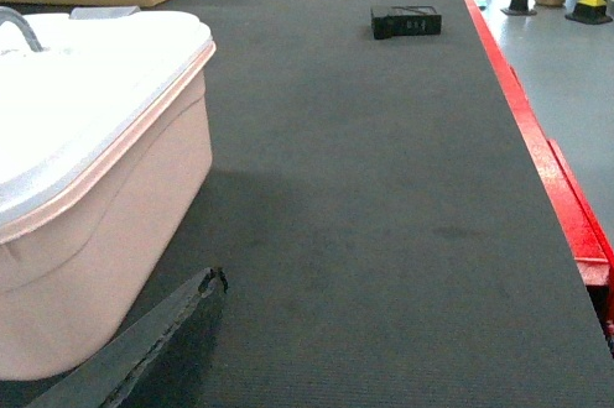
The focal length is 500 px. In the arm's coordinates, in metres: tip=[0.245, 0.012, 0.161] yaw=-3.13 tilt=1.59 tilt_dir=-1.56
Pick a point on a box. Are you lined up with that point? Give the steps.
Box: at (97, 235)
Spot straight below the gripper: below the picture
Error right in the picture: about -0.182 m
Error up in the picture: about 0.162 m
Picture right, in the arm's axes = (cos(yaw), sin(yaw)) = (cos(-3.13), sin(-3.13)) = (-1.000, -0.012)
Picture up, in the arm's axes = (-sin(yaw), cos(yaw)) = (0.012, -1.000)
Move = error right * picture right + error up * picture up = -0.182 * (-1.000, -0.012) + 0.162 * (0.012, -1.000) = (0.184, -0.160) m
New position = tip + move = (0.245, 0.012) + (0.184, -0.160) = (0.429, -0.148) m
Distance to move = sqrt(0.184^2 + (-0.160)^2) = 0.244 m
Lined up (within 0.02 m)? 0.244 >= 0.02, so no
